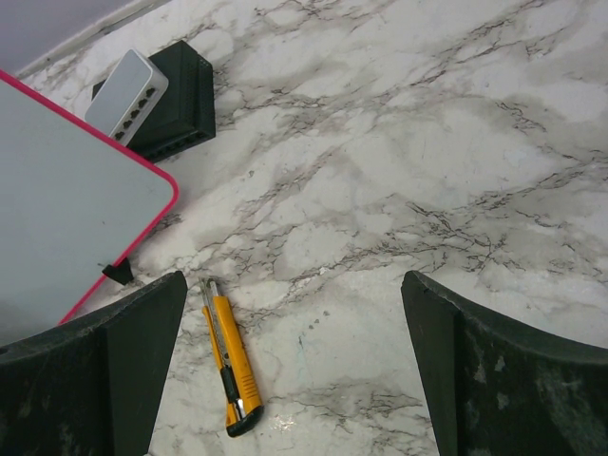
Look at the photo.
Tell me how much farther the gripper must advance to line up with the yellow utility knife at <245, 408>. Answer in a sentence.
Looking down the gripper's axis, the fingertips are behind the yellow utility knife at <245, 408> by 0.4 inches.
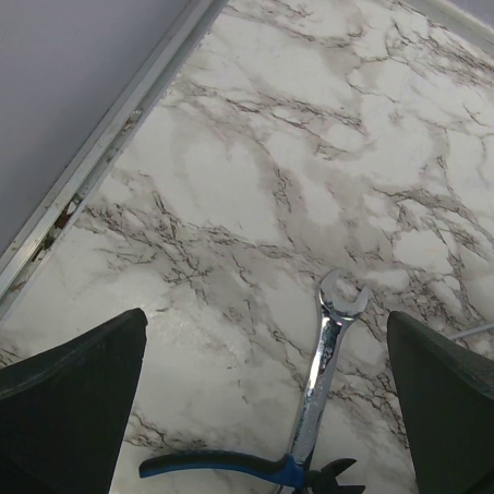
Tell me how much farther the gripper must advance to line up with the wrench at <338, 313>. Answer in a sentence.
Looking down the gripper's axis, the fingertips are behind the wrench at <338, 313> by 4.4 inches.
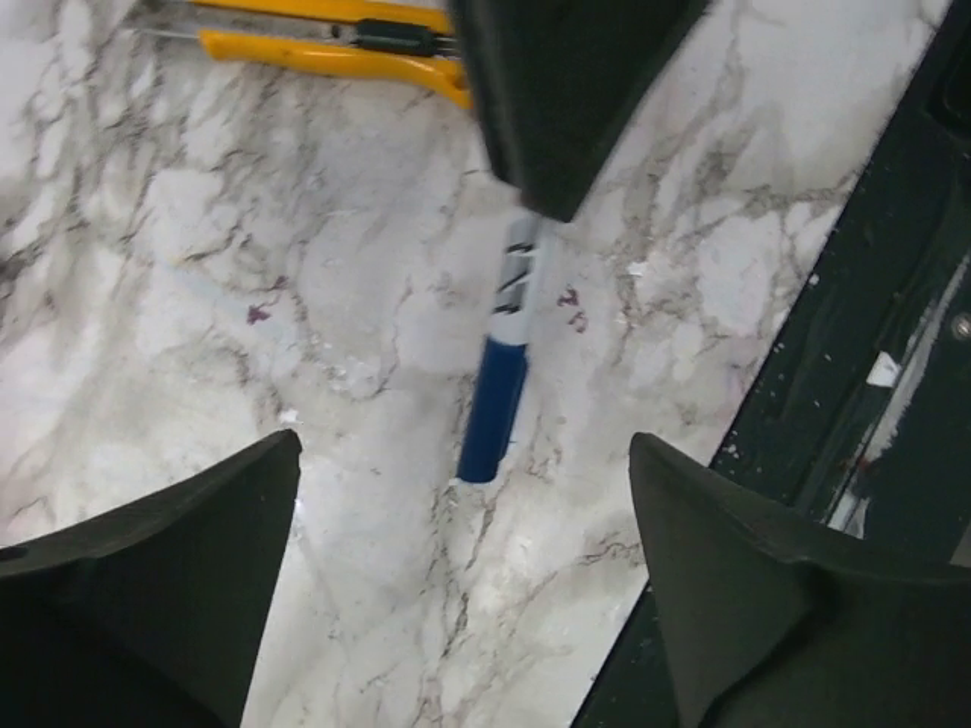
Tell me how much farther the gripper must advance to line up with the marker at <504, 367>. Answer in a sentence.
Looking down the gripper's axis, the fingertips are behind the marker at <504, 367> by 0.4 inches.
